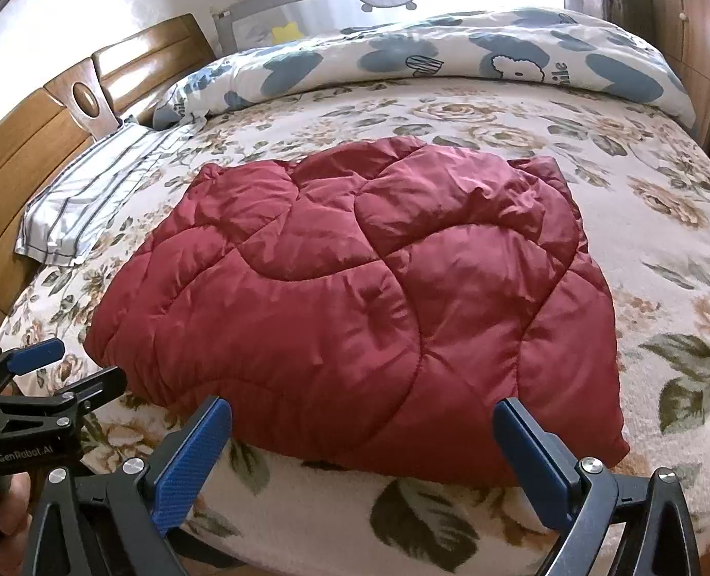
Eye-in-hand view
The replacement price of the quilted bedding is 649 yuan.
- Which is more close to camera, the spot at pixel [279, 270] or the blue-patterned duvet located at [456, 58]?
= spot at pixel [279, 270]
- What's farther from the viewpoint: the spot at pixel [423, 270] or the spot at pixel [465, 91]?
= spot at pixel [465, 91]
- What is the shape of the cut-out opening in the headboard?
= Oval
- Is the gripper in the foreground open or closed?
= Open
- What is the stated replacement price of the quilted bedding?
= The stated replacement price is 649 yuan.
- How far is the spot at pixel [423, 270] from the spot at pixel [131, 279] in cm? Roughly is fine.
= 29
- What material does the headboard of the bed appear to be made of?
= Brown wood
